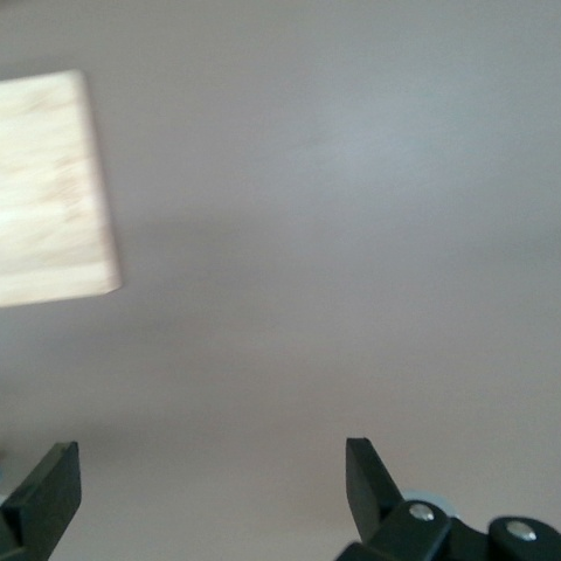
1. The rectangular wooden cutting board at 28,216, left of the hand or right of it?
left
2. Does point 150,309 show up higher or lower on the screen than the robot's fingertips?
higher
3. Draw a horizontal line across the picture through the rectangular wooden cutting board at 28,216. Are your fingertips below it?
yes
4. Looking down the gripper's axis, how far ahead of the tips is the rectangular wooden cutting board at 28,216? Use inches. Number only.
14.1
